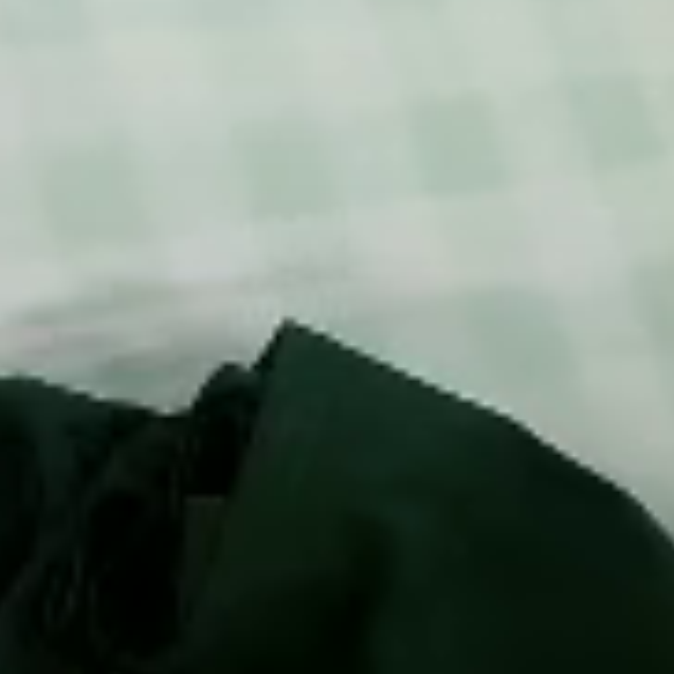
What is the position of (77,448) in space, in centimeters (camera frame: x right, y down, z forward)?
(-8.2, 3.5, 56.2)

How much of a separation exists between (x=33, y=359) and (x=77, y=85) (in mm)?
106

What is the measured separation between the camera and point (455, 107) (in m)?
0.699

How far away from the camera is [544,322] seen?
68.1cm

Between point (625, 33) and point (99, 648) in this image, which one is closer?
point (99, 648)

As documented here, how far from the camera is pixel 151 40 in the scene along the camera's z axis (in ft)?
2.127

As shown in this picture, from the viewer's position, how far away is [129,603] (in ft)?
1.804

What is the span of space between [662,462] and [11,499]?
10.24 inches

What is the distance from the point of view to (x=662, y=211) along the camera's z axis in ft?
2.386

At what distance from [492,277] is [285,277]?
87mm

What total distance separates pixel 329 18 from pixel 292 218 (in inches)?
3.48

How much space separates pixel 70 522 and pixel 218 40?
0.203 meters

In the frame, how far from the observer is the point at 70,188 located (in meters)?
0.612

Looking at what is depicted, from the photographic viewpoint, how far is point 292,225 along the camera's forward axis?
64.6cm

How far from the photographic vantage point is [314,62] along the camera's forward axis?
677 millimetres

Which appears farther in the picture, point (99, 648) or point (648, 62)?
point (648, 62)

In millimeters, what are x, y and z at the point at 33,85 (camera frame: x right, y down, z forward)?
(-105, -88, 620)

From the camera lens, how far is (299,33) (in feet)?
2.227

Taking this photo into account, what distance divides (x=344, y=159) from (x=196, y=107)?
0.060m

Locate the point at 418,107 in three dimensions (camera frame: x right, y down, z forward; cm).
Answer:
(3.0, -8.7, 69.1)
